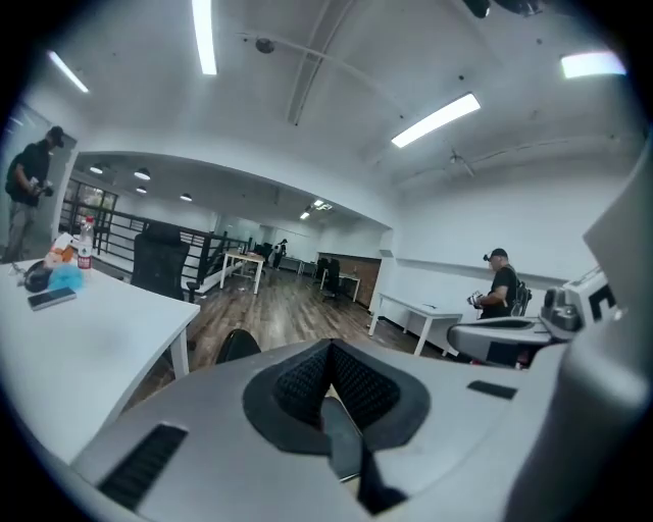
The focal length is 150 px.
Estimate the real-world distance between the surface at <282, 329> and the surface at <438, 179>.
399.3cm

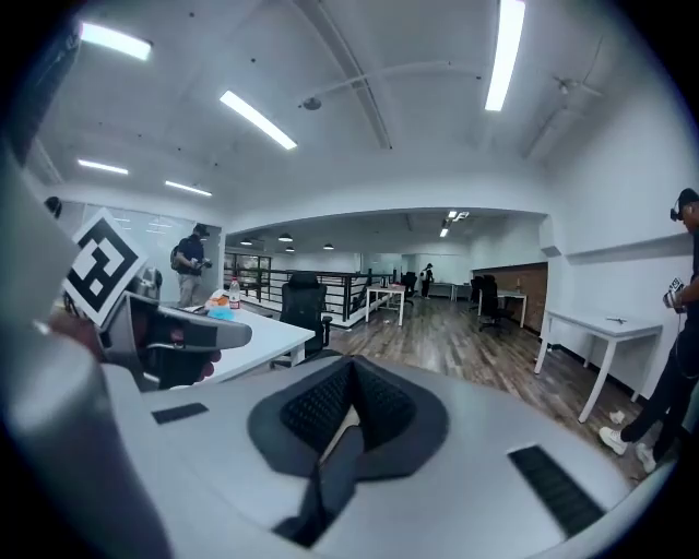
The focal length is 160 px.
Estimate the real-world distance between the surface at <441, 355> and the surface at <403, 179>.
289.8cm

